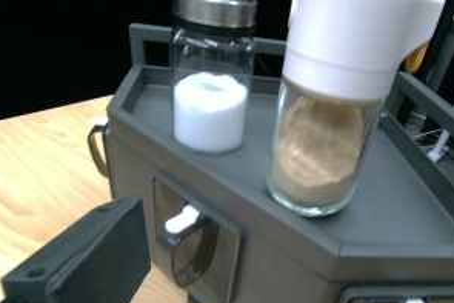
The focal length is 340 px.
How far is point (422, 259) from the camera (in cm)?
14.0
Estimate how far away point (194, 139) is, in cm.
23.1
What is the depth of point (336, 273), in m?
0.14
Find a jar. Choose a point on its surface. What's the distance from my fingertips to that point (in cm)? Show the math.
Where the fingertips would meet: at (298, 203), depth ≈ 11.2 cm
Jar: at (211, 42), depth ≈ 19.4 cm
Forward = object depth − fingertip depth = 19.4 − 11.2 = 8.2 cm
Right of the fingertips ≈ -4.4 cm
Down from the fingertips ≈ -8.9 cm
Straight-line distance = √(forward² + right² + down²) = √(8.2² + (-4.4)² + (-8.9)²) = 12.9 cm
